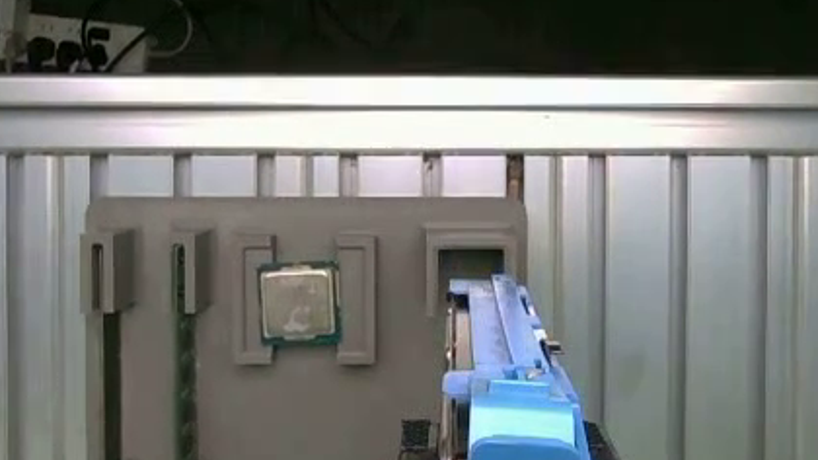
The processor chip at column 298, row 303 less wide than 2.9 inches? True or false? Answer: True.
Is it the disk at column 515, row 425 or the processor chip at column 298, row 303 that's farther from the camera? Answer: The processor chip is the more distant one.
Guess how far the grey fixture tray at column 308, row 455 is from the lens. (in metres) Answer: Somewhere near 0.362 metres.
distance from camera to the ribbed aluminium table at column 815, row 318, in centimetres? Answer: Depth: 37.6 centimetres.
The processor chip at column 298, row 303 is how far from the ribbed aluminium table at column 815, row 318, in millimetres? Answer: About 249 millimetres, straight-line.
